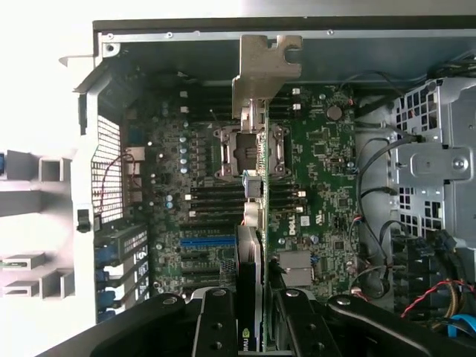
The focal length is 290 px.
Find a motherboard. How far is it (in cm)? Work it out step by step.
Position in the image: (190, 200)
Edge pixels: (131, 191), (354, 192)
Apparent size = sqrt((354 - 131)^2 + (192 - 191)^2) = 223 px
Real size ≈ 29.7 cm
Distance = focal length * real size / apparent size = 290 * 29.7 / 223 = 38.6 cm
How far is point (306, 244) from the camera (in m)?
0.40
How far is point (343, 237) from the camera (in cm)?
39.8
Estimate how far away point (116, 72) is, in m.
0.27
